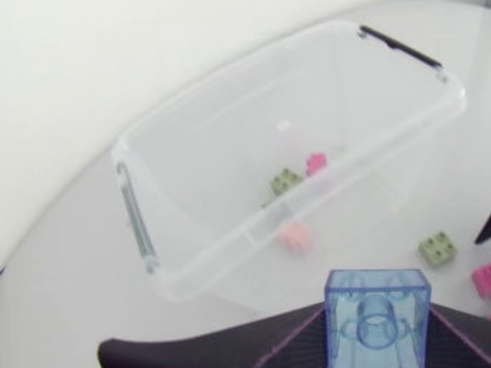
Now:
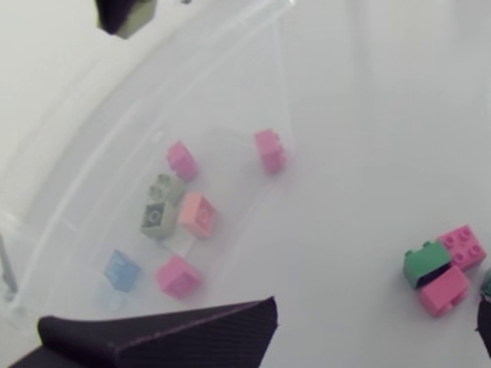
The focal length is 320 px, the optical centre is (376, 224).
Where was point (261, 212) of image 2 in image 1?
[365, 234]
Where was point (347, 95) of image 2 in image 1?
[462, 157]
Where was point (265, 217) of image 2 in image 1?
[367, 241]
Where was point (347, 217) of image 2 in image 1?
[431, 267]
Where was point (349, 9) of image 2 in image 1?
[483, 64]
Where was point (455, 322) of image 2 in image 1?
out of view
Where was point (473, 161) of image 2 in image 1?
out of view
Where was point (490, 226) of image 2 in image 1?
out of view
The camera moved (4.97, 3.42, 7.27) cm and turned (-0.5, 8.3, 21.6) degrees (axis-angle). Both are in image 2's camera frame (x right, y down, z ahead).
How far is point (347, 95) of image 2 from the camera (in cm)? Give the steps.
Same point in image 1: (462, 157)
Lens distortion: too large to triangulate
Depth by eye ≈ 36.5 cm
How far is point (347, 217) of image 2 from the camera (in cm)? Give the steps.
Same point in image 1: (431, 267)
Lens distortion: small
Corrected for the turn = (431, 267) rotated by (0.5, -8.3, -21.6) degrees = (396, 249)
Parallax in x = 396 - 347 = 49 px
Pixels from centre = 396 - 376 = 20 px
Depth = (focal length · move right - pixels from centre · move ahead) / parallax = (320 · 4.97 - 20 · 7.27) / 49 = (1590.4 - 145.4) / 49 = 1445 / 49 = 29.5 cm
